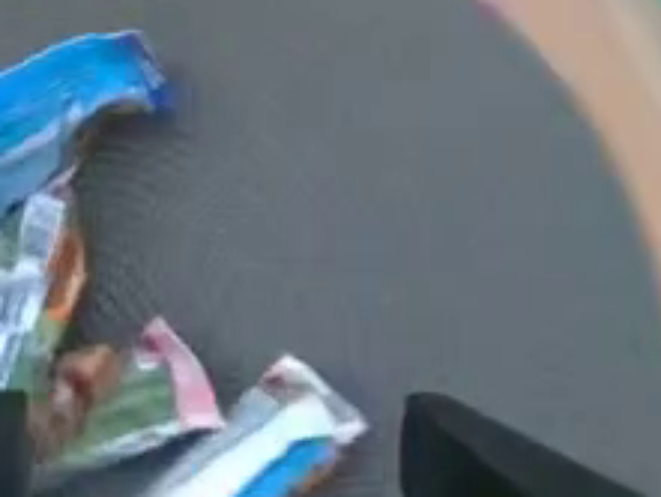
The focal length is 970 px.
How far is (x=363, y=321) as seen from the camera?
0.302 meters

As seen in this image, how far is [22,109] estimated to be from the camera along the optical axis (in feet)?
0.978

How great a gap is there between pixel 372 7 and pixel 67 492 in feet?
0.625

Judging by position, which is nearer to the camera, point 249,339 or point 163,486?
point 163,486

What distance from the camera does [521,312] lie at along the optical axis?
0.988 ft

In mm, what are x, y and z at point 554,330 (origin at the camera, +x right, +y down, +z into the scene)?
(64, 25, 299)

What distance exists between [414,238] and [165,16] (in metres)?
0.120

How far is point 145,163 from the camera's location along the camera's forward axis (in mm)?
323

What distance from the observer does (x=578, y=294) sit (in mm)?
302

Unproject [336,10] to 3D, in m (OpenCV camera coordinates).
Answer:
(0.000, -0.081, 0.338)

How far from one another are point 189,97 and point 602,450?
171mm

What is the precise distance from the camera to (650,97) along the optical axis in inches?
12.66

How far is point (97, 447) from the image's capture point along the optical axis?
0.279 m

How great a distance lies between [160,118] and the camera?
12.92 inches

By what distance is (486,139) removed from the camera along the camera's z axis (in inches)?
12.58

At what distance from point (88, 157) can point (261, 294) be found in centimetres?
7.8

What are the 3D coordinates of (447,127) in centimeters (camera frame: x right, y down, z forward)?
(3.5, -3.9, 32.1)

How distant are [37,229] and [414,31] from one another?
142 millimetres

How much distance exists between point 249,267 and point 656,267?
12.0 cm
